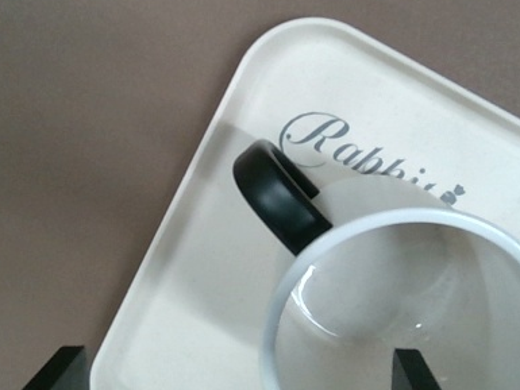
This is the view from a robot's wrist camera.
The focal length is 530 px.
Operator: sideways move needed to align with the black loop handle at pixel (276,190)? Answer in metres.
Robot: Measured sideways from the fingers, the position of the black loop handle at pixel (276,190) is 0.011 m to the right.
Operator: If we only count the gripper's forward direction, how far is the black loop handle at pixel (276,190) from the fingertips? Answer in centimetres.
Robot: The approach depth from the fingertips to the black loop handle at pixel (276,190) is about 1.0 cm.
